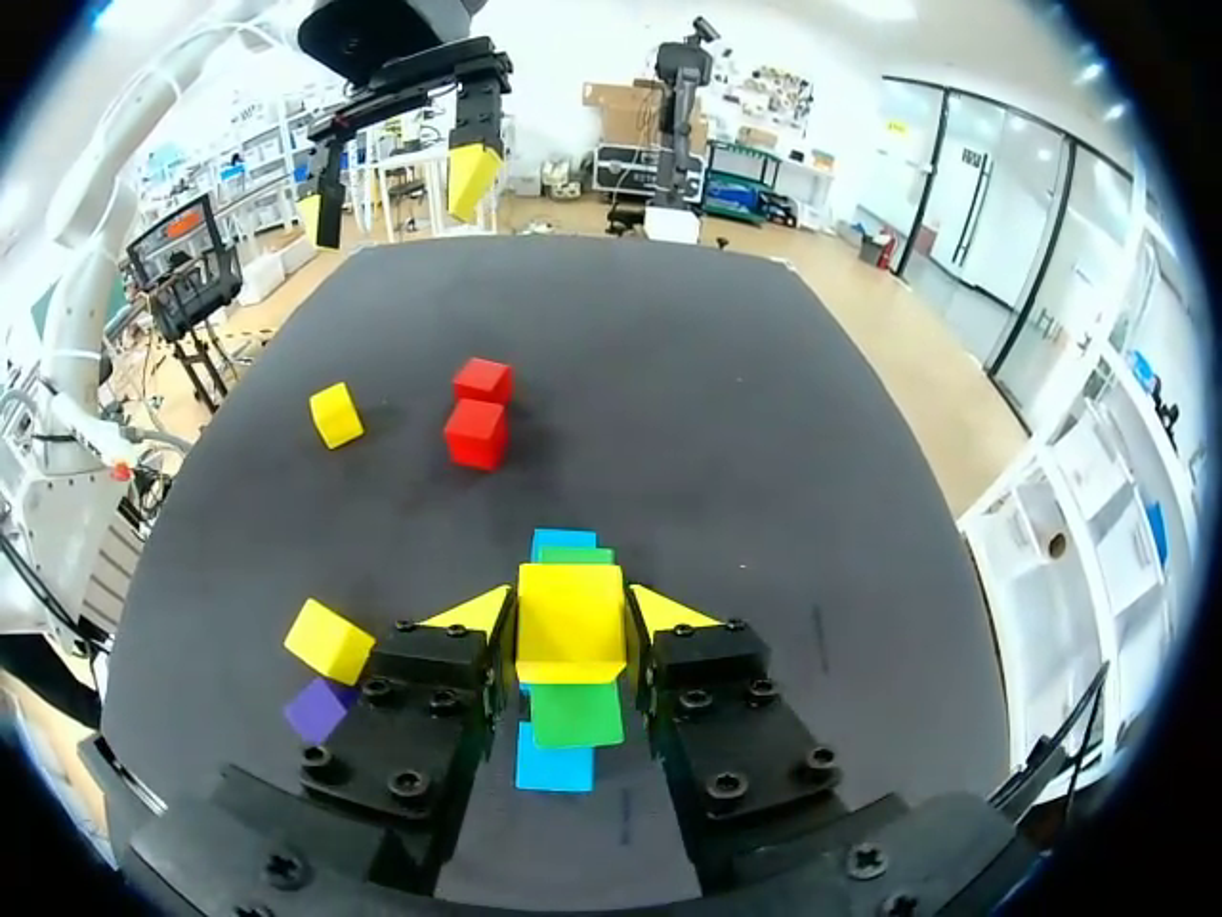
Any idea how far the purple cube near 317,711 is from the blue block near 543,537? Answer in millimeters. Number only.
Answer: 140
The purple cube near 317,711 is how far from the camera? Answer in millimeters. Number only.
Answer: 118
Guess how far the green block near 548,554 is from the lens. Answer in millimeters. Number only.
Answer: 162
